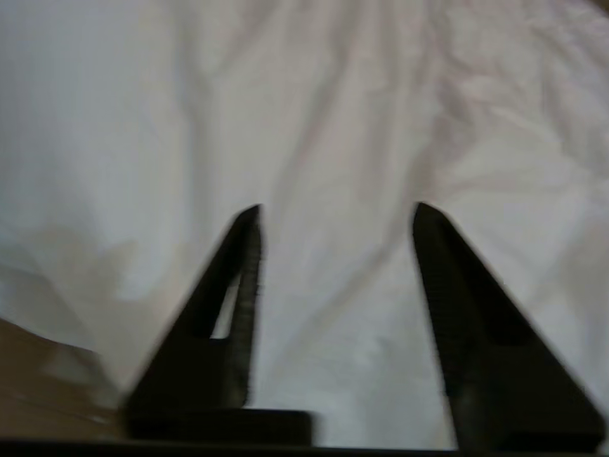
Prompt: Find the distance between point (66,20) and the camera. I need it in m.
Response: approximately 0.307 meters

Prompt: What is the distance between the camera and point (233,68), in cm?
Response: approximately 38.4 centimeters

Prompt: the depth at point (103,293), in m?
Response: approximately 0.298 meters

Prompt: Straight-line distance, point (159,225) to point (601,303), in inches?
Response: approximately 19.5 inches

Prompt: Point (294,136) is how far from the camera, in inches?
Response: approximately 15.9 inches

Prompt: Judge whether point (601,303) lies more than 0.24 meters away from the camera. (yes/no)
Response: yes

